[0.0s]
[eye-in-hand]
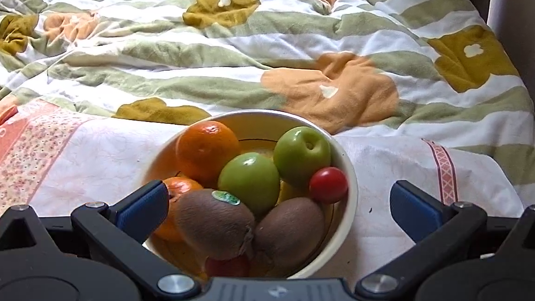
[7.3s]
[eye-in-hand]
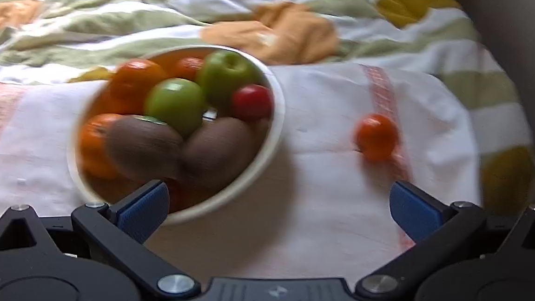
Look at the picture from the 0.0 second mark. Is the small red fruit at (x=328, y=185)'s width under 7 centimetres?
Yep.
